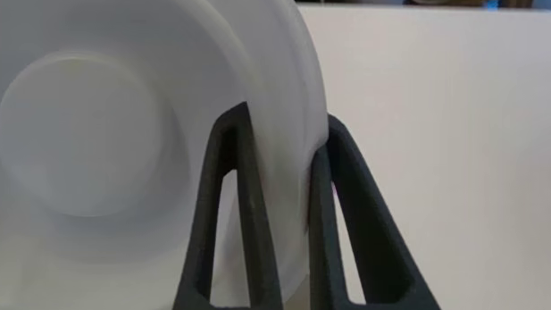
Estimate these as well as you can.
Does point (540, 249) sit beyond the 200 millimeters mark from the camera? Yes
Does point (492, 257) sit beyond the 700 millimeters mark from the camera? No
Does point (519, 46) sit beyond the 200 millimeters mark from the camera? Yes
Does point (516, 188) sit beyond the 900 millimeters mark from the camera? No
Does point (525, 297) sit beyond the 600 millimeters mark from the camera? No
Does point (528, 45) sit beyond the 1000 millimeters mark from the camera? No
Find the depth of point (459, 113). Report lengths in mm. 398 millimeters
